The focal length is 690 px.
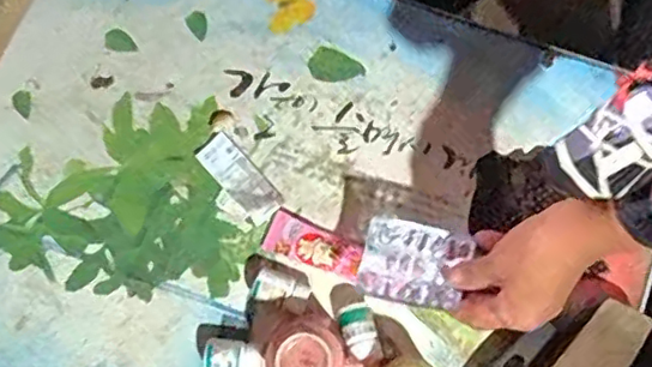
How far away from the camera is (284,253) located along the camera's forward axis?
57.3cm

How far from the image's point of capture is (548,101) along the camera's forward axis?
598 mm

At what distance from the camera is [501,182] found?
0.580m

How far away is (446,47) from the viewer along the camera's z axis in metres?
0.610

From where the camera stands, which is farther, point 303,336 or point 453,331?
point 453,331

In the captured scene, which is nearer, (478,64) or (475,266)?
(475,266)

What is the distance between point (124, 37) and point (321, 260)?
26.7 centimetres

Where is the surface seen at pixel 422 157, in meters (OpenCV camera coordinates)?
(0.083, -0.022, 0.593)

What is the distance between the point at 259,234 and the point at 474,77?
232 millimetres

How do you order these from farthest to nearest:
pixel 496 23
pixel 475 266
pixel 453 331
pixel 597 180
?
pixel 496 23 → pixel 453 331 → pixel 475 266 → pixel 597 180

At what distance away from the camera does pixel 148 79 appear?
61.0cm

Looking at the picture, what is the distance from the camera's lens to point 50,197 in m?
0.591

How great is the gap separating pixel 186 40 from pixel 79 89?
0.337 ft

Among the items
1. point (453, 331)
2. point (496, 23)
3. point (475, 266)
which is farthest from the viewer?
point (496, 23)

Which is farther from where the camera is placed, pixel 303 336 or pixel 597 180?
pixel 303 336

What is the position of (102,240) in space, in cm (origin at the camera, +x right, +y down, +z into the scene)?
(-19.0, 4.8, 58.6)

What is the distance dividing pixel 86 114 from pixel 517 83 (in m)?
0.377

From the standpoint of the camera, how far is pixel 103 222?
589 millimetres

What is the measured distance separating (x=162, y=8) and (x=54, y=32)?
0.097m

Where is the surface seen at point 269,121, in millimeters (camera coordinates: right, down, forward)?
(-50, -54, 601)

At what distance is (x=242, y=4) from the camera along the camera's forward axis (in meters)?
0.623

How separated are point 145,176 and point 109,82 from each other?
0.300 feet

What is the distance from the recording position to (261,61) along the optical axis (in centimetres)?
61.3
